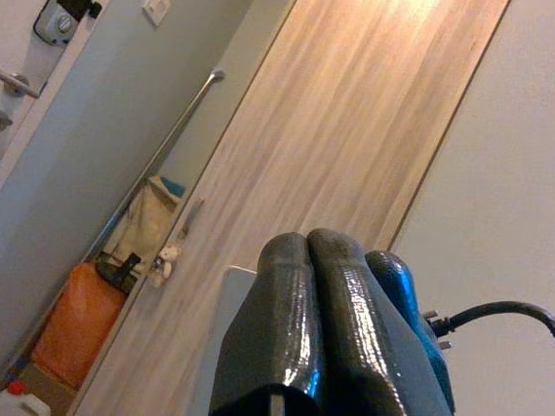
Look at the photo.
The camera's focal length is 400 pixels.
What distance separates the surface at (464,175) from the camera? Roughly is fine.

I'd estimate 79 cm.

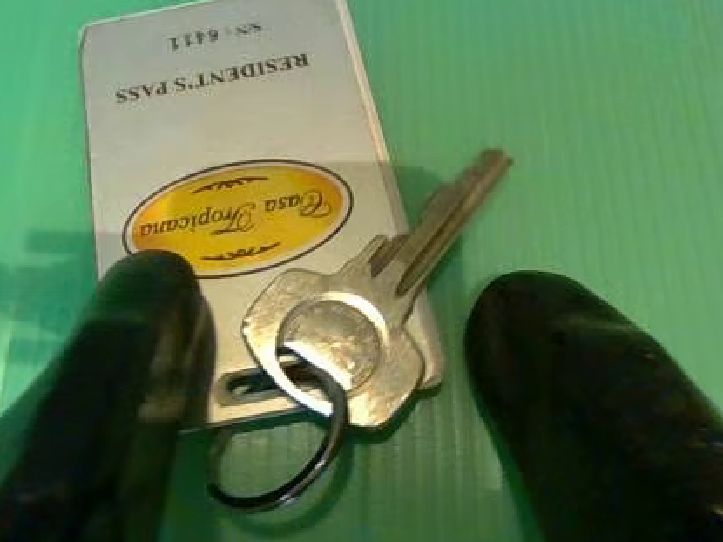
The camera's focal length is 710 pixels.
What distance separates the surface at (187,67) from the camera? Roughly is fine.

I'd estimate 13 cm.

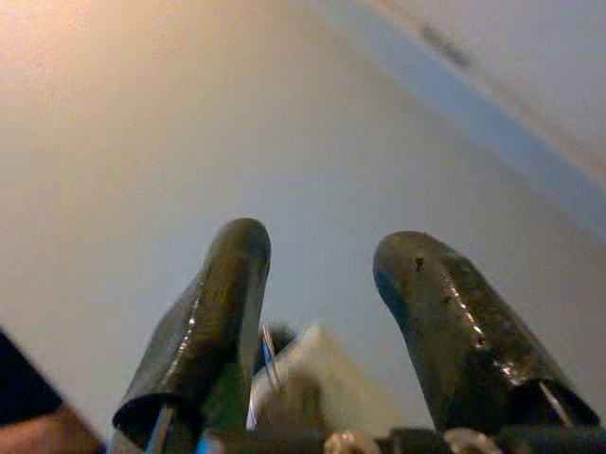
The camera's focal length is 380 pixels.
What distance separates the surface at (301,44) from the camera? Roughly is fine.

I'd estimate 87 cm.

